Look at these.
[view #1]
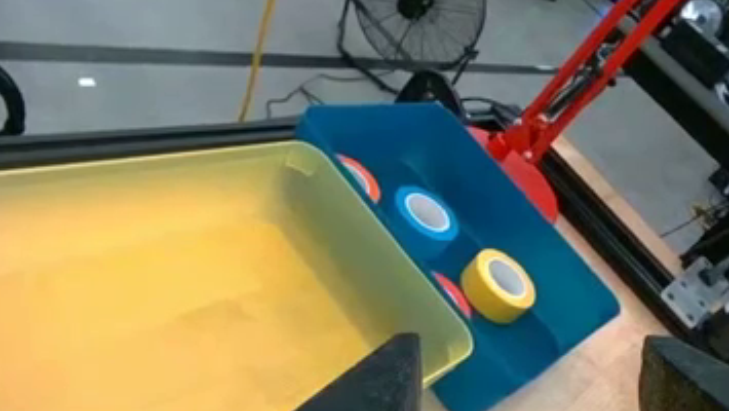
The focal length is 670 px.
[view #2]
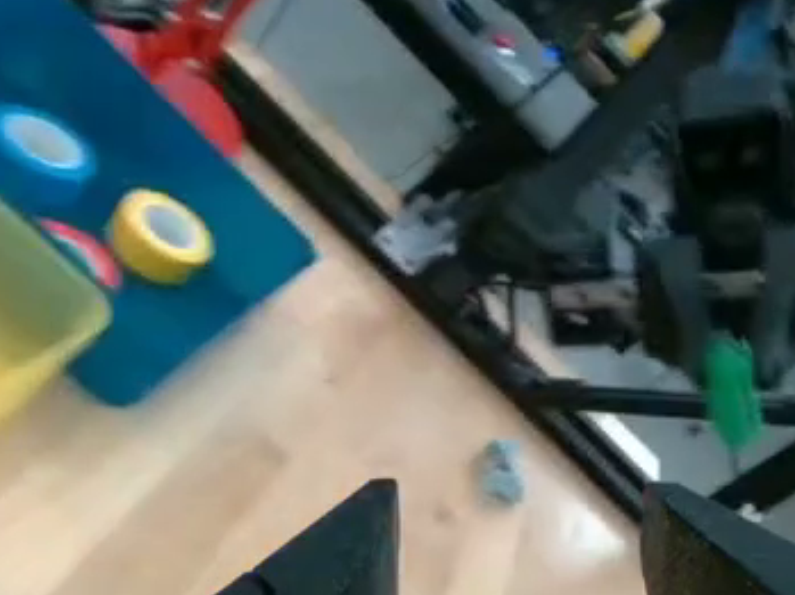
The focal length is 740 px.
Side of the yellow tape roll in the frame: left.
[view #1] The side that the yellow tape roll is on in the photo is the right.
